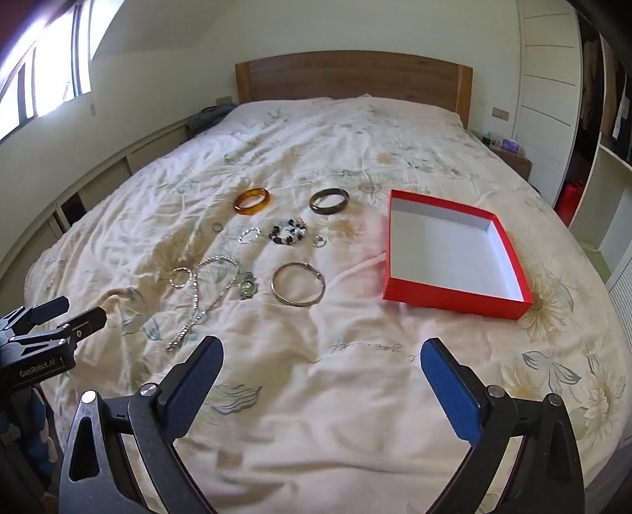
Looking at the wrinkled floral cover at <316, 395> and the wooden headboard at <351, 75>, the one further back is the wooden headboard.
A straight line from the nightstand at <509, 155> to the point at <505, 189> would be 1299 millimetres long.
The depth at the nightstand at <509, 155> is 1227 millimetres.
The point at <505, 189> and the open red box at <451, 253> differ in depth, and the closer of them is the open red box at <451, 253>.
